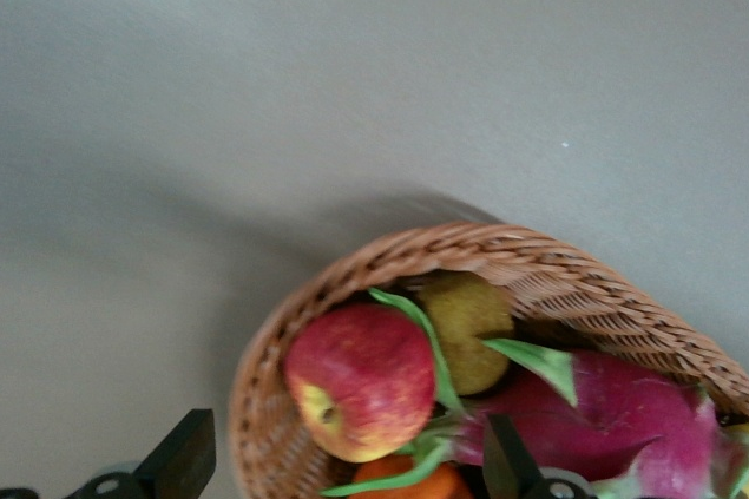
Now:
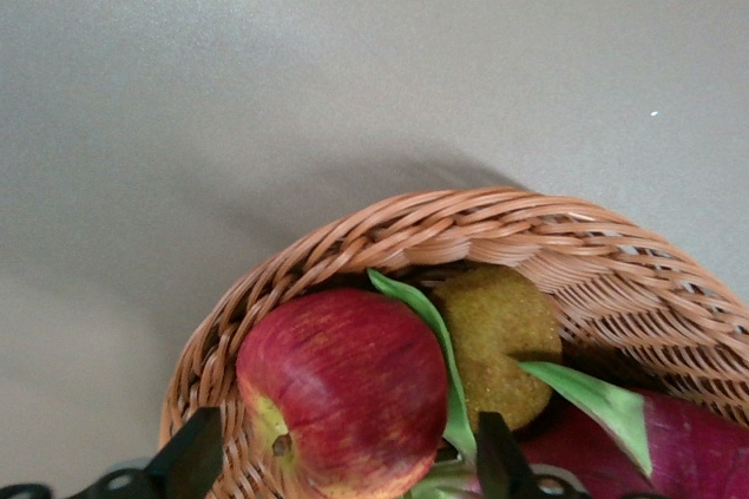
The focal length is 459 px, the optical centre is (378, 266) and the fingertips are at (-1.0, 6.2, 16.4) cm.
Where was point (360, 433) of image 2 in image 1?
[380, 399]
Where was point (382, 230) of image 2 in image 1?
[378, 260]
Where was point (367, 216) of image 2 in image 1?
[366, 253]
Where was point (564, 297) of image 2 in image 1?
[513, 288]
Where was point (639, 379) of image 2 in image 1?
[576, 340]
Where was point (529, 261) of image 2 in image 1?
[483, 267]
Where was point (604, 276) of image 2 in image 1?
[536, 273]
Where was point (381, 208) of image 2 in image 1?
[376, 246]
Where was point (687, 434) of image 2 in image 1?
[599, 376]
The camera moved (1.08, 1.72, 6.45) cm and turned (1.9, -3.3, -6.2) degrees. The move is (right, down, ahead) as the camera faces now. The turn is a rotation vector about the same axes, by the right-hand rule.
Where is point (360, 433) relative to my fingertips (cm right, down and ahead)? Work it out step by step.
Same point in image 1: (380, 399)
Lens distortion: small
Without the rotation = (380, 399) rotated by (-1.9, 3.3, 6.2) degrees = (391, 417)
Shift in x = 391 - 360 = 31 px
Pixels from centre = 391 - 378 = 13 px
Depth = (focal length * move right - pixels from centre * move ahead) / shift = (459 * 1.08 - 13 * 6.45) / 31 = (495.72 - 83.85) / 31 = 411.87 / 31 = 13.3 cm
Right of the camera = (x - centre x) * depth / focal length = (360 - 378) * 13.3 / 459 = -0.5 cm
Down from the camera = (y - centre y) * depth / focal length = (433 - 266) * 13.3 / 459 = 4.8 cm
Offset = (right, down, depth) - fingertips = (-0.5, 4.8, 13.3) - (-1.0, 6.2, 16.4) = (0.5, -1.4, -3.1) cm
Between the fingers? maybe
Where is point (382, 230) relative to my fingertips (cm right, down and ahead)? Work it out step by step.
Same point in image 1: (378, 260)
Lens distortion: small
Without the rotation = (378, 260) rotated by (-1.9, 3.3, 6.2) degrees = (404, 277)
Shift in y = 277 - 230 = 47 px
Pixels from centre = 277 - 266 = 11 px
Depth = (focal length * move down - pixels from centre * move ahead) / shift = (459 * 1.72 - 11 * 6.45) / 47 = (789.48 - 70.95) / 47 = 718.53 / 47 = 15.3 cm
Right of the camera = (x - centre x) * depth / focal length = (382 - 378) * 15.3 / 459 = 0.1 cm
Down from the camera = (y - centre y) * depth / focal length = (230 - 266) * 15.3 / 459 = -1.2 cm
Offset = (right, down, depth) - fingertips = (0.1, -1.2, 15.3) - (-1.0, 6.2, 16.4) = (1.1, -7.4, -1.1) cm
Between the fingers? no
